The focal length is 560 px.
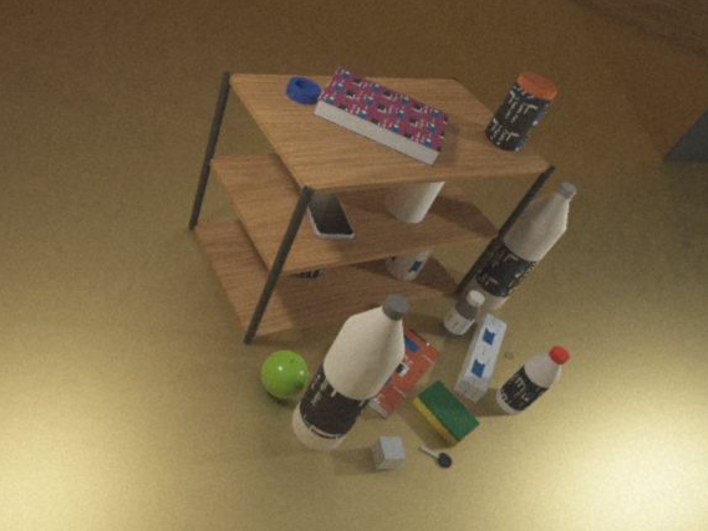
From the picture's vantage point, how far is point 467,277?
1240mm

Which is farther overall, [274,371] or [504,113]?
[504,113]

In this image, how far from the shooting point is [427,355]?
108.2 cm

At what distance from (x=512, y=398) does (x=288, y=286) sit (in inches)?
17.88

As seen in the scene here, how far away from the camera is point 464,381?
105.2cm

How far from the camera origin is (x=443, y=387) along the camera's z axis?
3.392ft

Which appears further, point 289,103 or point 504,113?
point 504,113

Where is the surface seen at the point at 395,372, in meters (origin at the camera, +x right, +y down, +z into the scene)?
(0.071, 0.189, 1.023)

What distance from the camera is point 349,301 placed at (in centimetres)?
111.5

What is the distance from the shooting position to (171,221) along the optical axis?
3.604 feet

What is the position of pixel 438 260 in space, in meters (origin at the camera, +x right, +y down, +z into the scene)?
(0.192, -0.012, 1.330)

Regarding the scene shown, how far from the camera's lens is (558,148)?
2010 millimetres

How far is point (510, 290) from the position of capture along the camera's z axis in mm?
1239

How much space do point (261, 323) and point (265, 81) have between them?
1.367 feet

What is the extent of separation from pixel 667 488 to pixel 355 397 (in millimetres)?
684

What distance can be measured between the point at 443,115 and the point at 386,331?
17.52 inches
